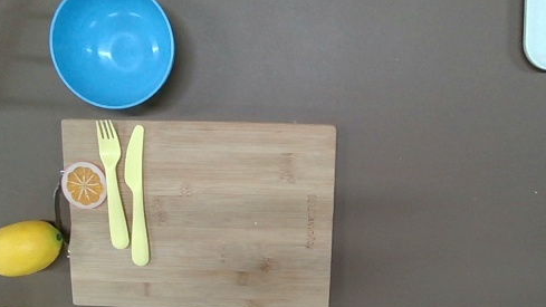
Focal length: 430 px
the orange real width: 5 cm
Euclidean distance the orange at (83, 178) to the cutting board at (239, 193): 19 cm
the orange camera distance: 52 cm
